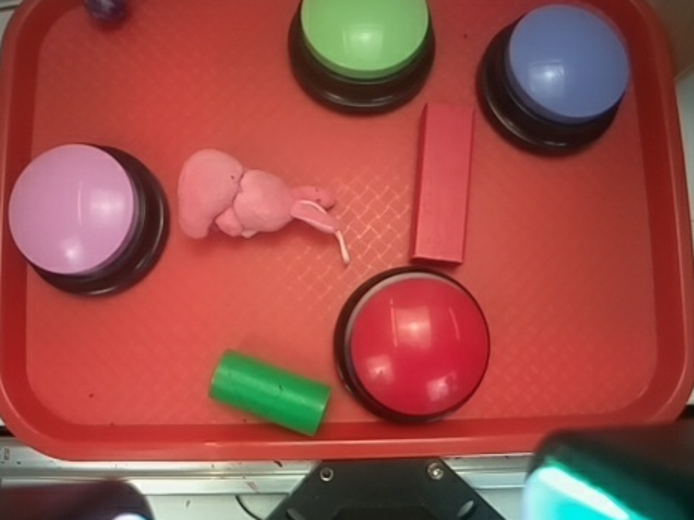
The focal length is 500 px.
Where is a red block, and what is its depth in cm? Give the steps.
Position in the image: (442, 182)
Opposite edges: (437, 263), (449, 103)
Size in pixels = sqrt((449 - 437)**2 + (263 - 103)**2) = 160 px
True size ~ 9.3 cm
Distance = focal length * true size / size in pixels = 500 * 9.3 / 160 = 29.1 cm
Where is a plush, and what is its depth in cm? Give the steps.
Position in the image: (251, 204)
Opposite edges: (178, 188), (332, 216)
Size in pixels = sqrt((332 - 178)**2 + (216 - 188)**2) = 157 px
True size ~ 8.1 cm
Distance = focal length * true size / size in pixels = 500 * 8.1 / 157 = 25.8 cm
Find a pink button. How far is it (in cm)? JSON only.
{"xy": [83, 216], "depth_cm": 25.3}
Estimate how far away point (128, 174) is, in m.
0.259
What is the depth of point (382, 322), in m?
0.254
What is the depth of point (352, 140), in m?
0.291
